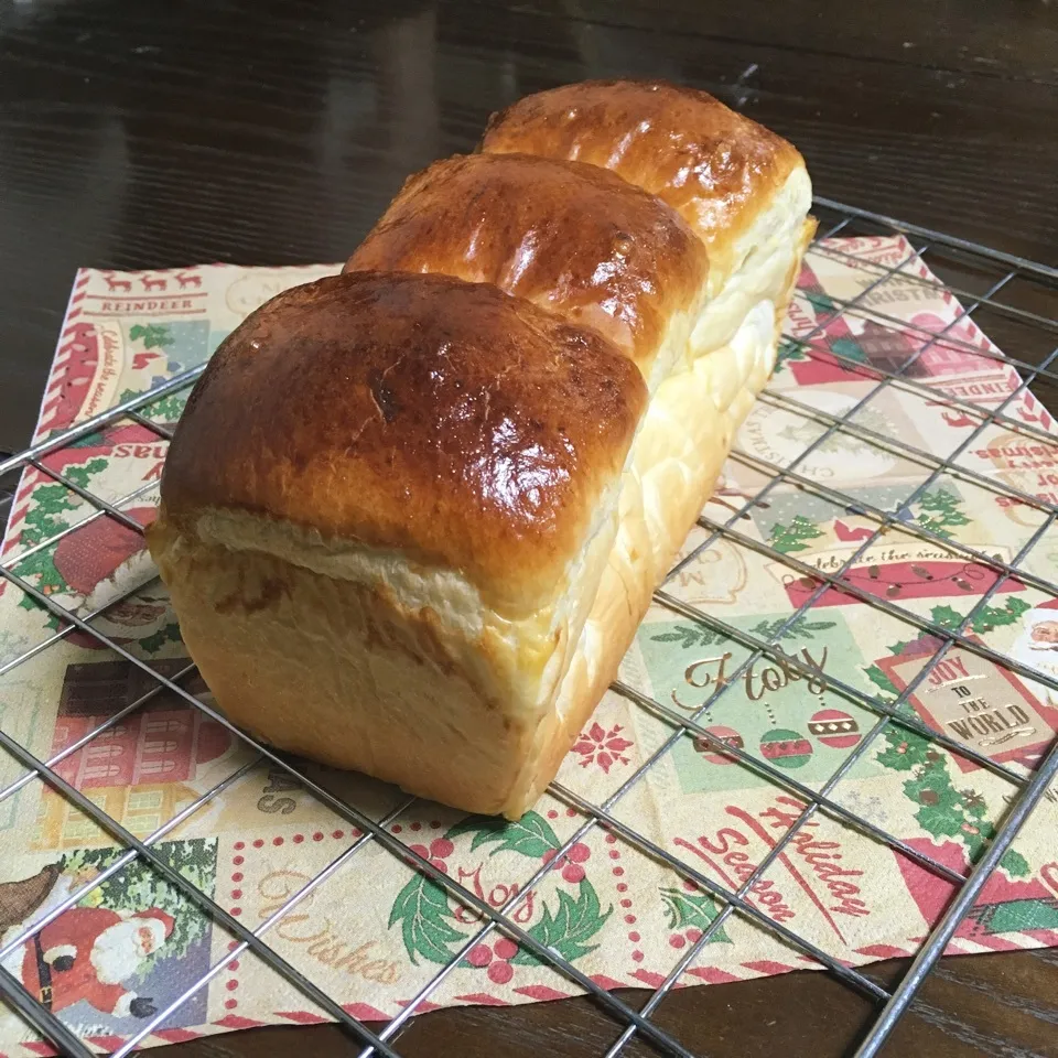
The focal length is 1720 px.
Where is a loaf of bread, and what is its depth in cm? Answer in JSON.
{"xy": [479, 441], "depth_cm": 39.1}
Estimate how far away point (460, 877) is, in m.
0.426
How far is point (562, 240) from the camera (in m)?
0.452
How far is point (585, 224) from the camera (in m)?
0.456
